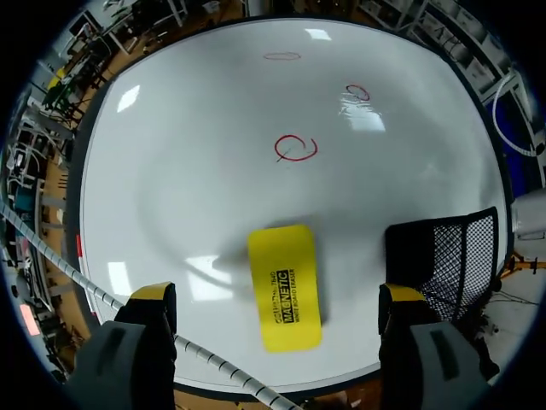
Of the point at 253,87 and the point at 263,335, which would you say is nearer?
the point at 263,335

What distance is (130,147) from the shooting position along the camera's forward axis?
17.2 cm

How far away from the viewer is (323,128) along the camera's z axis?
0.548ft

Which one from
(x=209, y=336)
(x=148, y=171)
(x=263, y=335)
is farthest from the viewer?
(x=148, y=171)

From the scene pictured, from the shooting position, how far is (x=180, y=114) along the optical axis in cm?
17.4

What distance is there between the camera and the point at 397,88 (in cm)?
17.4

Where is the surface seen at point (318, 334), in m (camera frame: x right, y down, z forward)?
(0.035, 0.105, 0.121)

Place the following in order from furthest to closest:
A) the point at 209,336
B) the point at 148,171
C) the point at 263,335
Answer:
the point at 148,171 > the point at 209,336 > the point at 263,335

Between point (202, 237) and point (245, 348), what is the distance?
12.3 cm

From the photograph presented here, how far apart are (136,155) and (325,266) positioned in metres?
0.254

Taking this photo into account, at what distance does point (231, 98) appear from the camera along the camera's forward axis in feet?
0.570

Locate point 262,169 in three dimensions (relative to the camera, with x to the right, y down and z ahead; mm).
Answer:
(-14, -36, 163)

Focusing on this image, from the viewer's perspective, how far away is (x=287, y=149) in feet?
0.540

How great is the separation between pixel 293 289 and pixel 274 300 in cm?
1.7

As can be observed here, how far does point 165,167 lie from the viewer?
0.166m

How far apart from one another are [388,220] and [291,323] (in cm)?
13.2

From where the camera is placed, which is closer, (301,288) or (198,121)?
(301,288)

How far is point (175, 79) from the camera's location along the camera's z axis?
0.599 ft

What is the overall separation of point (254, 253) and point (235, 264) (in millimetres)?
34

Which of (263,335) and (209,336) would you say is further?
(209,336)

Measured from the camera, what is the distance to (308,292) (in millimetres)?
126

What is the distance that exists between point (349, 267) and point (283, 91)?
0.197 m

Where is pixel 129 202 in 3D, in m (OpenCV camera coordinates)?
(-0.178, -0.007, 0.163)
